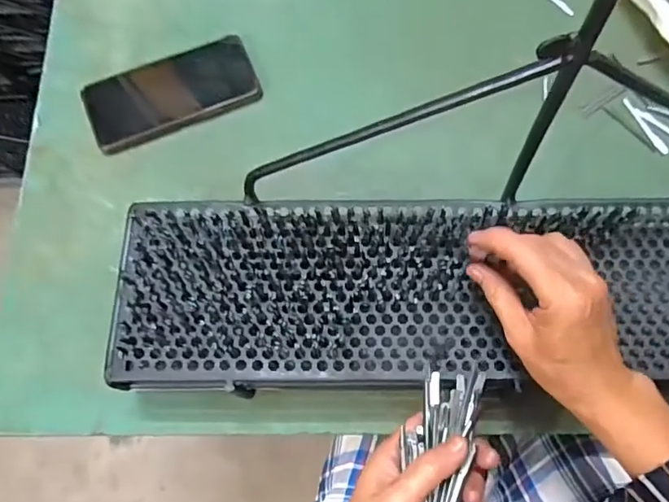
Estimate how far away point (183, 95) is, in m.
0.491
